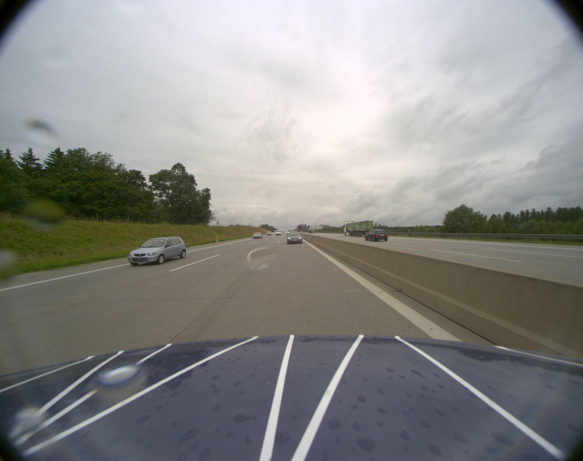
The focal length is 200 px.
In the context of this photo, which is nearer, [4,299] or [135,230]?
[4,299]

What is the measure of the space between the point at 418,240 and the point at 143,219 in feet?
141

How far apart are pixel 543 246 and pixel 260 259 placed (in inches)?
850

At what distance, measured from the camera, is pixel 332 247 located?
13.3 m

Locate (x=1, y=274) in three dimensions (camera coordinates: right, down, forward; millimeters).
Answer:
(-13205, 1893, 9285)

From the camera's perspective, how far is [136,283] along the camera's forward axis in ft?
23.8

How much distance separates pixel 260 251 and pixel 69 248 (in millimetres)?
14546

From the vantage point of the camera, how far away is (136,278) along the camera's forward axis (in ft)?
26.4

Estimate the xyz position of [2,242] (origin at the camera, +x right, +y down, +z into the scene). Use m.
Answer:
(-18.13, 0.59, 12.78)

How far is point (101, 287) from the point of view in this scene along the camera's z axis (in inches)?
272

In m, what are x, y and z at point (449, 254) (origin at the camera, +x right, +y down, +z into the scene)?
(10.20, 1.39, 13.34)

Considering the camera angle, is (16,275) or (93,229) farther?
(93,229)

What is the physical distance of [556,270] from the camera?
313 inches

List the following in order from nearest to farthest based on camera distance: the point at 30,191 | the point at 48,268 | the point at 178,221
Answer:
1. the point at 48,268
2. the point at 30,191
3. the point at 178,221

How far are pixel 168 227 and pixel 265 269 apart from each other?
30.3m

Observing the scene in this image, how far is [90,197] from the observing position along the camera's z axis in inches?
1162

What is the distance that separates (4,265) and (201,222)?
4880 cm

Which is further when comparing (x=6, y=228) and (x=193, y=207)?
(x=193, y=207)

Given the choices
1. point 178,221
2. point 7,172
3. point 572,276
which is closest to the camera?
point 572,276

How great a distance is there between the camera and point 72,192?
1067 inches

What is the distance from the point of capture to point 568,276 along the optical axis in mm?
7009

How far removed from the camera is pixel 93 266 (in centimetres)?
1193

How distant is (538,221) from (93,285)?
8915 cm
